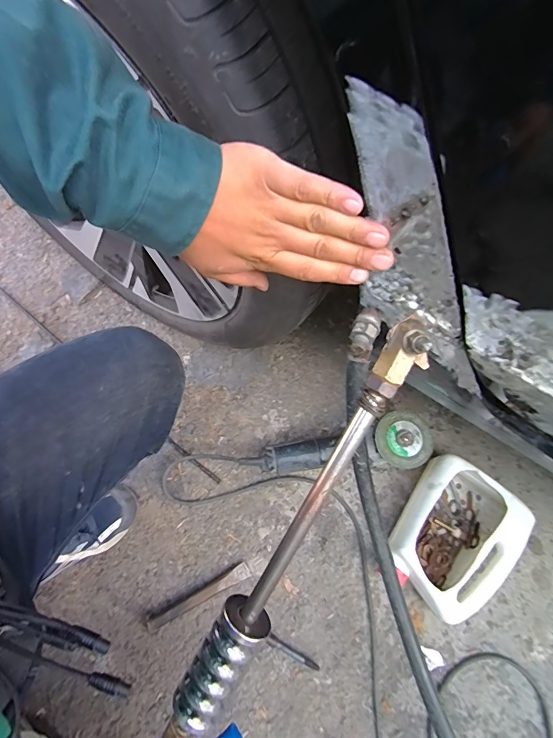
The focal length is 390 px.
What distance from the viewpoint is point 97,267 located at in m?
0.733

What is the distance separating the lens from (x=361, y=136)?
0.787 ft

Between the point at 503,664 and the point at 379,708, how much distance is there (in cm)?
21.4

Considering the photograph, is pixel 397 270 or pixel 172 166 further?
pixel 397 270

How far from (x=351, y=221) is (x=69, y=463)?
36.8 cm

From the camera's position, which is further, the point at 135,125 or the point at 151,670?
the point at 151,670

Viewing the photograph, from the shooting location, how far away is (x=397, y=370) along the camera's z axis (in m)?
0.266

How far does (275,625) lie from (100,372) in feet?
1.630

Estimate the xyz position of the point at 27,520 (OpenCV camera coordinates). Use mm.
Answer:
(-263, 160, 392)

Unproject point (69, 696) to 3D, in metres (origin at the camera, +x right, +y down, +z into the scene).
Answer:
(-0.320, 0.506, 0.574)

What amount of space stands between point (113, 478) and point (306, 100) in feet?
1.398

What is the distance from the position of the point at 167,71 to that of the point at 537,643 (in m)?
0.913

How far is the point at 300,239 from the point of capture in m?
0.297

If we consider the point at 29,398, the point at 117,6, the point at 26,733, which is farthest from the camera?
the point at 26,733

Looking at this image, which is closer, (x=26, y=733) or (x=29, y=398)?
(x=29, y=398)

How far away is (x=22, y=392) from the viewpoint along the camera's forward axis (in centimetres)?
40.3

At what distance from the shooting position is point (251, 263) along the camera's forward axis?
1.036 feet

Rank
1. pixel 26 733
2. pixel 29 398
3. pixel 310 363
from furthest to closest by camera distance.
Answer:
pixel 310 363
pixel 26 733
pixel 29 398

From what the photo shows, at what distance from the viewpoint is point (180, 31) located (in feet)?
0.854

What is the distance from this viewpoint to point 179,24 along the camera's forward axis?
0.258 meters

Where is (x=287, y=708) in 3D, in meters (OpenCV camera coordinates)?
(0.016, 0.521, 0.587)

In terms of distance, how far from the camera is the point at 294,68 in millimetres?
297

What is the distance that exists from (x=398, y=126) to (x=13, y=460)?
44.3 centimetres
